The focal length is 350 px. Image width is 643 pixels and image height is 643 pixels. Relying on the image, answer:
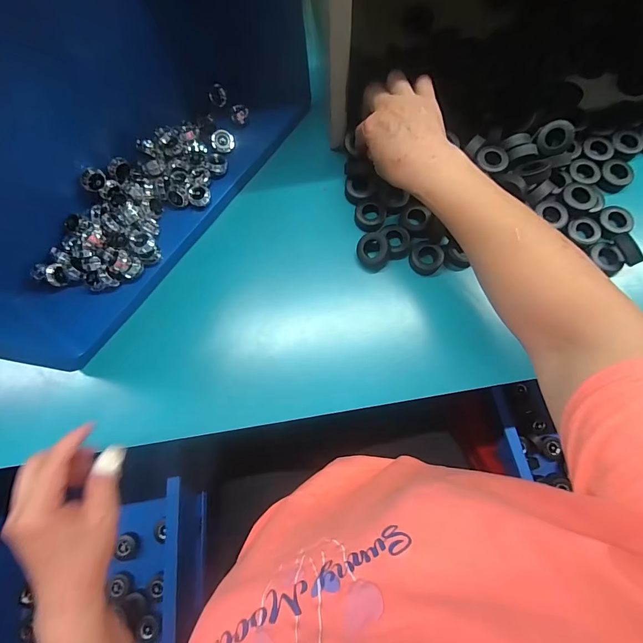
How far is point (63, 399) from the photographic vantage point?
393 millimetres

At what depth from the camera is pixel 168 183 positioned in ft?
1.32

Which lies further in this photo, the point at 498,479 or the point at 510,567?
the point at 498,479

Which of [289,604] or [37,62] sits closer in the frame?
[289,604]

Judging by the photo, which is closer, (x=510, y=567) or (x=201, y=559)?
(x=510, y=567)

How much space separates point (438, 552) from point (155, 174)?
455mm

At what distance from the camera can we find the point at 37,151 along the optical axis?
13.59 inches

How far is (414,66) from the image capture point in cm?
48.8

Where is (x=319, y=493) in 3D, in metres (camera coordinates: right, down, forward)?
(-0.002, 0.196, 0.394)

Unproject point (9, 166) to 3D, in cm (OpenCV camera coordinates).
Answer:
(-29.8, -14.8, 33.1)

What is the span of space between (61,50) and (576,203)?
1.801 ft

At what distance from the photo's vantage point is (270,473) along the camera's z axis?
1.861ft

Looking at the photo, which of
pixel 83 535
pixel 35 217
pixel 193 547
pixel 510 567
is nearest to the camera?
pixel 510 567

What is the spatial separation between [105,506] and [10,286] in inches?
9.77

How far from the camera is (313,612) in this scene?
22.0 cm

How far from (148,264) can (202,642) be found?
34.4cm

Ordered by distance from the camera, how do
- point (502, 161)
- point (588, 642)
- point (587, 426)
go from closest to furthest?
1. point (588, 642)
2. point (587, 426)
3. point (502, 161)

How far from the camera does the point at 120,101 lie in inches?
14.90

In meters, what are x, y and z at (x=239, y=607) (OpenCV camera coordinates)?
(-0.059, 0.206, 0.249)

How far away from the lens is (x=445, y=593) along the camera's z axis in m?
0.20

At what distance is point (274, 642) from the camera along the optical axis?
21.3 cm

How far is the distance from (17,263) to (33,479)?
22.3 centimetres

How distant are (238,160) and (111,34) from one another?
6.29 inches
